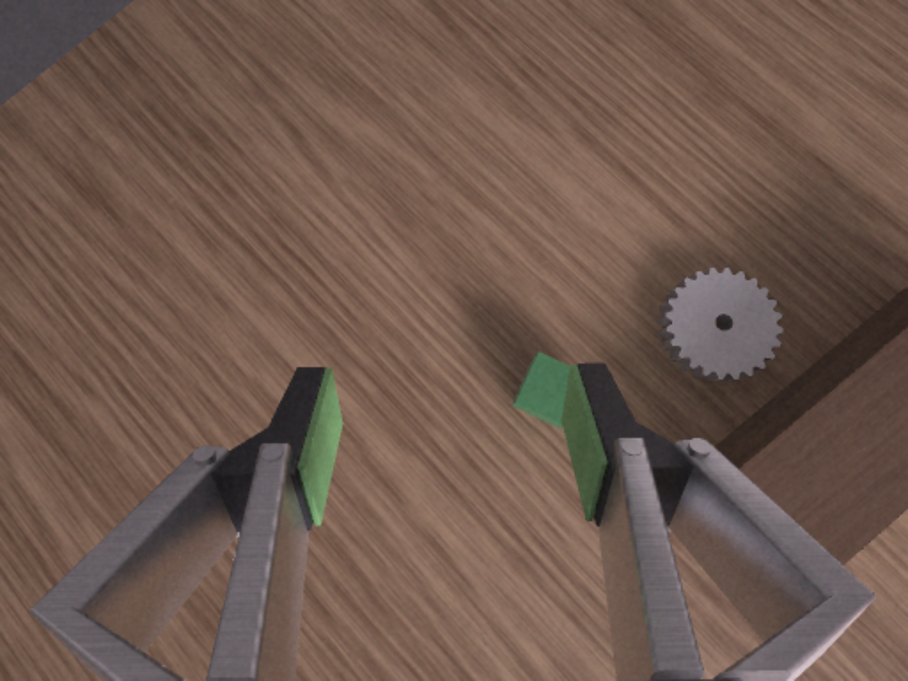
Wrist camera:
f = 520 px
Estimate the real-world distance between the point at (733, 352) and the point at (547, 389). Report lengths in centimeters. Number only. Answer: 9.2
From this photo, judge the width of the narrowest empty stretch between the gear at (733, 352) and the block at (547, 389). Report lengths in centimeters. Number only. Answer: 4.4
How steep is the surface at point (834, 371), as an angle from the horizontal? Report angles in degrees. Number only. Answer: 90
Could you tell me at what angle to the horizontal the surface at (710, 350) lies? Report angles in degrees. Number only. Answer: 0
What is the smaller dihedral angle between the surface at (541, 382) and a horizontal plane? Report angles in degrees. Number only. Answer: 0
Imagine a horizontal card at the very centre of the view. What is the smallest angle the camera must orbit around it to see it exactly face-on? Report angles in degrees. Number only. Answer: 11
